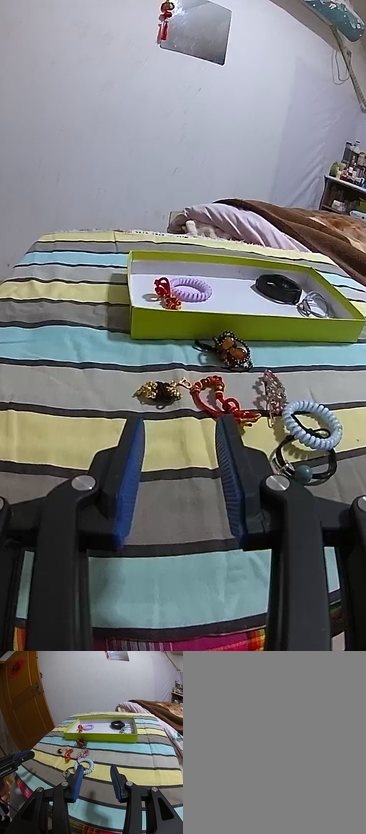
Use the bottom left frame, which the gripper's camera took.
What's the difference between how far pixel [68, 683] is and how far pixel [161, 724] is from the camera?
A) 46.7 centimetres
B) 71.6 centimetres
C) 30.5 centimetres
B
What's the difference between how far pixel [80, 708] is and how far pixel [137, 717] is from the camera?
A) 95.9 centimetres
B) 402.4 centimetres
C) 196.4 centimetres
D) 46.8 centimetres
A
What's the difference between how far pixel [46, 703] is and how far pixel [77, 790] is from the camera?
A) 83.9 centimetres
B) 130.9 centimetres
A
Please tell me the depth of pixel [161, 723] as seen from the camera.
A) 58.7 centimetres
B) 39.4 centimetres
B
